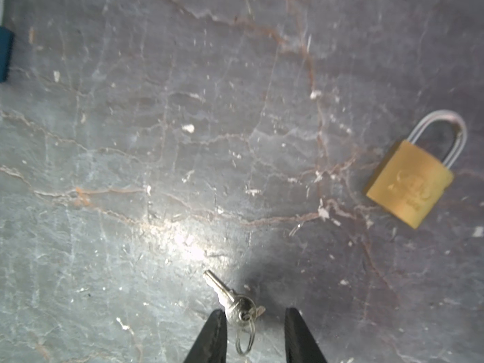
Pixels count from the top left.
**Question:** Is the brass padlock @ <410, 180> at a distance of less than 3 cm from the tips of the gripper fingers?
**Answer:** No.

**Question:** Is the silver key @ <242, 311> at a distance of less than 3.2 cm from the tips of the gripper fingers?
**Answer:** Yes.

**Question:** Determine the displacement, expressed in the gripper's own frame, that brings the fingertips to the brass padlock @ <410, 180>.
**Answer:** 6.0 cm to the right, 5.3 cm up and 1.8 cm forward.

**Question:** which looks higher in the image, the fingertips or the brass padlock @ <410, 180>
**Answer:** The brass padlock @ <410, 180>.

